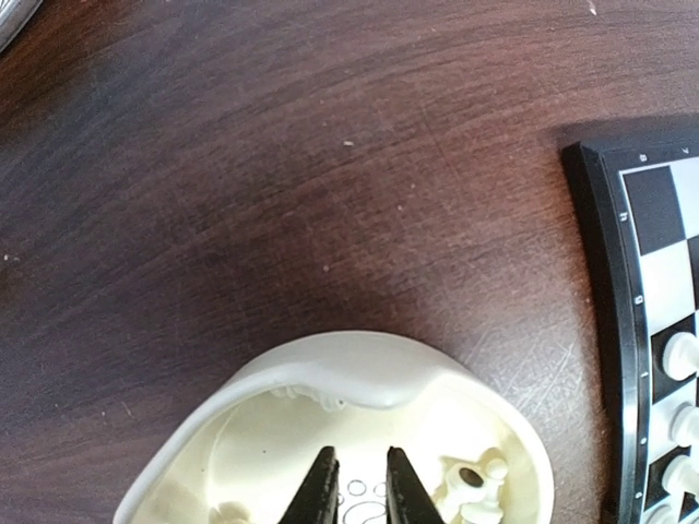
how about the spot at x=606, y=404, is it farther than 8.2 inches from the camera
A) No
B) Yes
A
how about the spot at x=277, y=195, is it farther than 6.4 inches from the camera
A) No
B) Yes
A
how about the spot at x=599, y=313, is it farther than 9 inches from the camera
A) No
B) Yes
A
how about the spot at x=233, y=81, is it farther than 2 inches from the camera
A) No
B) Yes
B
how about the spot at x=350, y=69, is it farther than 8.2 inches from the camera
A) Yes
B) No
B
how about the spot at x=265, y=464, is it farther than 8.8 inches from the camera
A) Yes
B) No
B
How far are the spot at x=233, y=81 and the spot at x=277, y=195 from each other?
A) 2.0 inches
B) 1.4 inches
A
